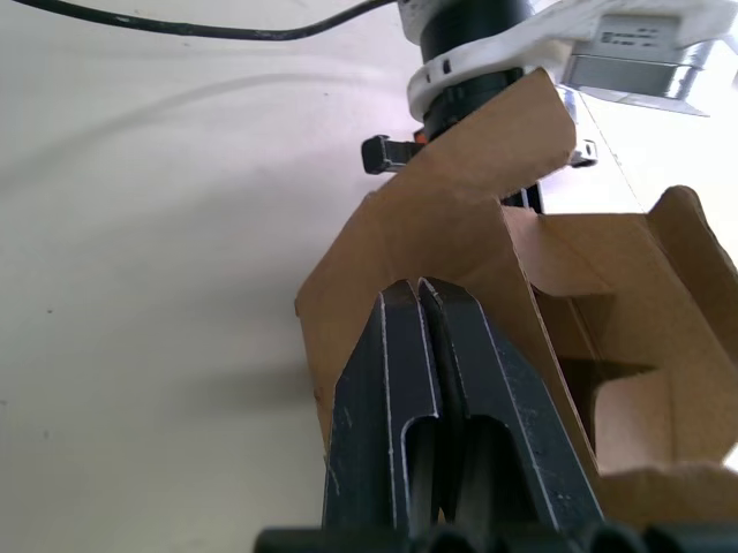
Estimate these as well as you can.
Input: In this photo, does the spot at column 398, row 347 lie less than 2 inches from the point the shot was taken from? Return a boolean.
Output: false
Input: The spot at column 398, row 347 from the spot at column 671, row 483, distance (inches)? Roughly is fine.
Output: I'd say 2 inches.
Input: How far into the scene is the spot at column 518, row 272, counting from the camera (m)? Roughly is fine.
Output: Its depth is about 0.09 metres.
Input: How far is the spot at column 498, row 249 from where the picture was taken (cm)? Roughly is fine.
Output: Estimated at 10 centimetres.
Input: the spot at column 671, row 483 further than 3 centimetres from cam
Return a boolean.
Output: true
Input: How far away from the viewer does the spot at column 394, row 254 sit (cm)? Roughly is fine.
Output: Roughly 12 centimetres from the viewpoint.
